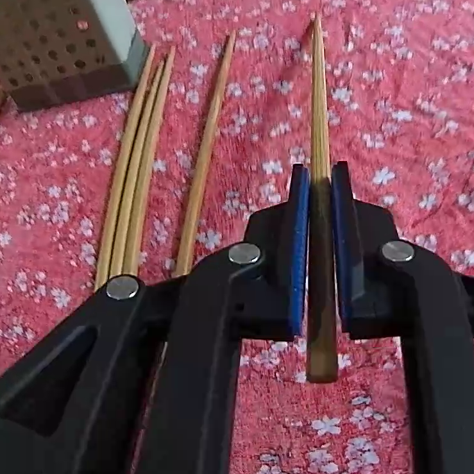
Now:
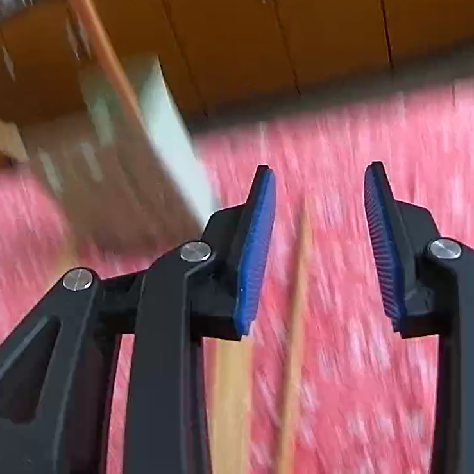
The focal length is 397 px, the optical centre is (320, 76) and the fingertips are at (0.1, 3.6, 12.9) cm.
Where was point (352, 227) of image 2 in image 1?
[278, 56]
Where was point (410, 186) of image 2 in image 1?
[346, 23]
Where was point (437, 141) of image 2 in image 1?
out of view
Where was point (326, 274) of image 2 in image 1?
[244, 101]
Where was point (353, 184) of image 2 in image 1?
[285, 21]
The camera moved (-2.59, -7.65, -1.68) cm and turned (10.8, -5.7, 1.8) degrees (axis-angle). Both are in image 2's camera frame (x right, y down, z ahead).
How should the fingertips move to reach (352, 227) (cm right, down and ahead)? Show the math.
In image 1: (278, 56)
Lens distortion: too large to triangulate
Depth by eye ≈ 28.6 cm
Right of the camera ≈ 2.4 cm
Down from the camera ≈ 11.5 cm
Offset = (right, down, depth) − fingertips = (2.4, 11.5, 28.6) − (0.1, 3.6, 12.9) = (2.3, 7.9, 15.7) cm
Between the fingers? no
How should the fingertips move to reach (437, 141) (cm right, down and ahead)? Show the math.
In image 1: out of view, so can't triangulate
Depth by eye ≈ 34.8 cm
Right of the camera ≈ 10.6 cm
Down from the camera ≈ 6.0 cm
Offset = (right, down, depth) − fingertips = (10.6, 6.0, 34.8) − (0.1, 3.6, 12.9) = (10.5, 2.4, 21.9) cm
Between the fingers? no
